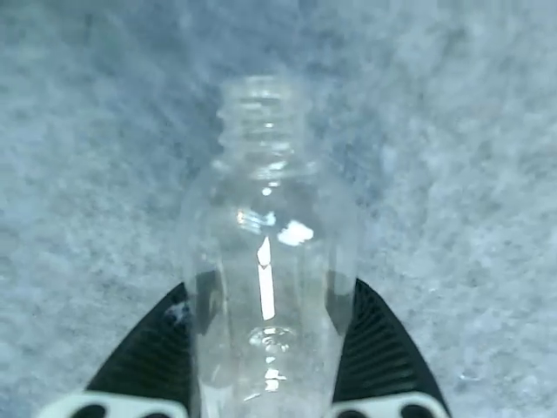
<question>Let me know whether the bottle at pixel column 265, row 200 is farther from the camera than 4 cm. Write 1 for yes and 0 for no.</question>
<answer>1</answer>
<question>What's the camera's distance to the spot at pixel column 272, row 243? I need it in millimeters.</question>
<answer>106 mm.</answer>
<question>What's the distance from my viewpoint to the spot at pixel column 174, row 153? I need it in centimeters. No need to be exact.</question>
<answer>11 cm.</answer>
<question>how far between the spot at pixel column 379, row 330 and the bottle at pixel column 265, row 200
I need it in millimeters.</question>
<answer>43 mm.</answer>
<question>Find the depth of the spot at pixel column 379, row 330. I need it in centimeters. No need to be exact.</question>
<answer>10 cm.</answer>
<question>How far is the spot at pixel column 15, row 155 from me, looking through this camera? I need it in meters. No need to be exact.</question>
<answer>0.11 m.</answer>
